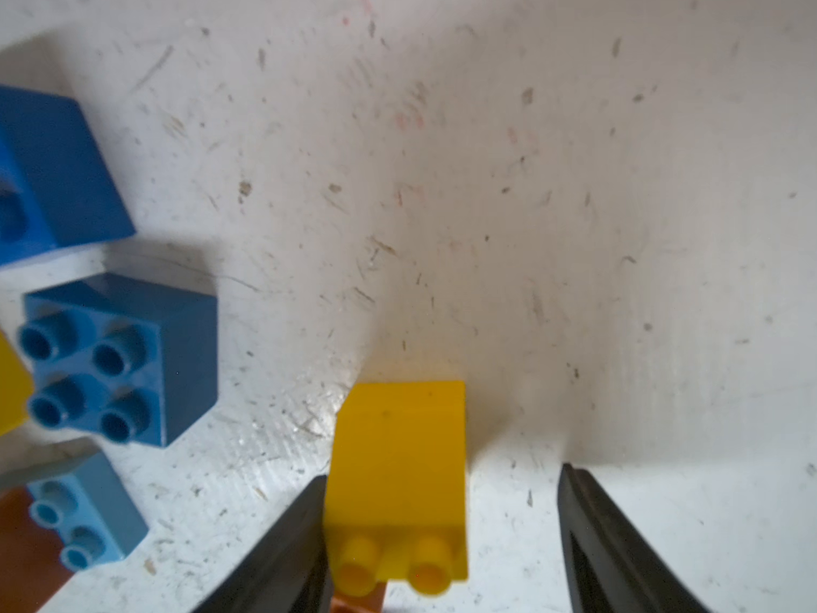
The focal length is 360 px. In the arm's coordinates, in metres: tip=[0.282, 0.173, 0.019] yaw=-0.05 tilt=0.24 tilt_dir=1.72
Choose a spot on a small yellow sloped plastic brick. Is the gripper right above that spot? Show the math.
Small yellow sloped plastic brick: at (400, 479)
Spot straight below the gripper: (447, 497)
Offset right in the image: about -0.009 m
Offset up in the image: about 0.018 m
Image right, in the arm's axes = (cos(yaw), sin(yaw)) = (cos(-0.05), sin(-0.05)) = (0.999, -0.050)
Image up, in the arm's axes = (-sin(yaw), cos(yaw)) = (0.050, 0.999)
Move = offset right * image right + offset up * image up = -0.009 * (0.999, -0.050) + 0.018 * (0.050, 0.999) = (-0.008, 0.018) m
Target = tip + move = (0.282, 0.173) + (-0.008, 0.018) = (0.274, 0.191) m
Length of the move = sqrt((-0.008)^2 + 0.018^2) = 0.01970 m
Lined up (within 0.02 m)? 0.01970 < 0.02, so yes
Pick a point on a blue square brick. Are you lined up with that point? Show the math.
Blue square brick: at (120, 361)
Spot straight below the gripper: (447, 497)
Offset right in the image: about -0.075 m
Offset up in the image: about 0.037 m
Image right, in the arm's axes = (cos(yaw), sin(yaw)) = (cos(-0.05), sin(-0.05)) = (0.999, -0.050)
Image up, in the arm's axes = (-sin(yaw), cos(yaw)) = (0.050, 0.999)
Move = offset right * image right + offset up * image up = -0.075 * (0.999, -0.050) + 0.037 * (0.050, 0.999) = (-0.073, 0.041) m
Target = tip + move = (0.282, 0.173) + (-0.073, 0.041) = (0.209, 0.214) m
Length of the move = sqrt((-0.073)^2 + 0.041^2) = 0.084 m
Lined up (within 0.02 m)? 0.084 >= 0.02, so no
